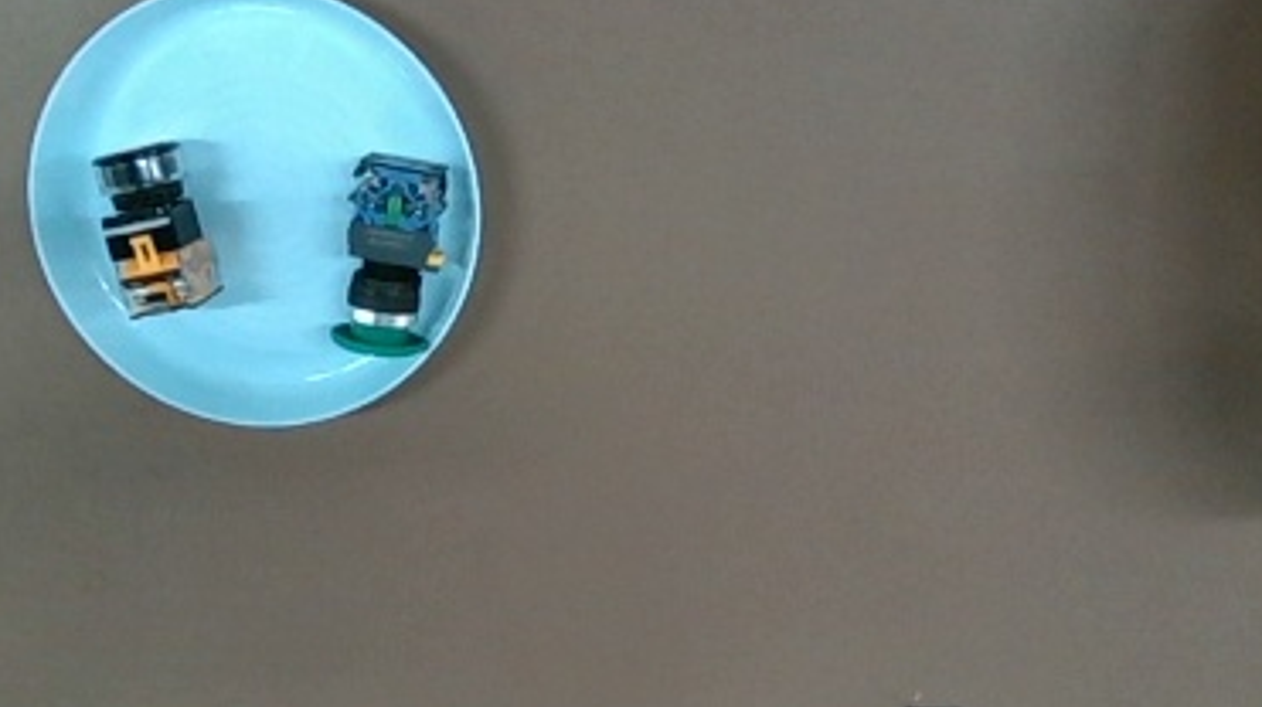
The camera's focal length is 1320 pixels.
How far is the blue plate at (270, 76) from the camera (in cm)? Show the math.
Real span ≈ 18.1 cm
Opposite edges: (102, 356), (407, 51)
Span in the image = sqrt((407 - 102)^2 + (356 - 51)^2) = 431 px
Distance = focal length * real span / span in the image = 1320 * 18.1 / 431 = 55.4 cm
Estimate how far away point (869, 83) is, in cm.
52.9
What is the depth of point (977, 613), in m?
0.575
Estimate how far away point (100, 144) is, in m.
0.542
